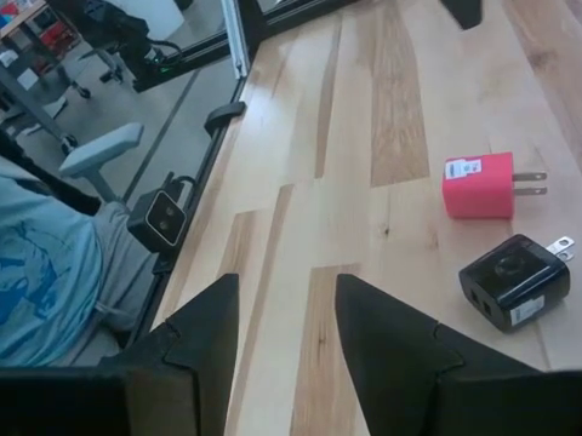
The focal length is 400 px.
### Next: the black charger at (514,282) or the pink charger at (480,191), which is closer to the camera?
black charger

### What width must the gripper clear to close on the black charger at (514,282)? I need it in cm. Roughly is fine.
4

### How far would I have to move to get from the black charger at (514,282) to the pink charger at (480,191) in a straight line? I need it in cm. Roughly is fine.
7

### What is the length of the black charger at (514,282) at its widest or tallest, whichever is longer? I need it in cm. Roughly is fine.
6

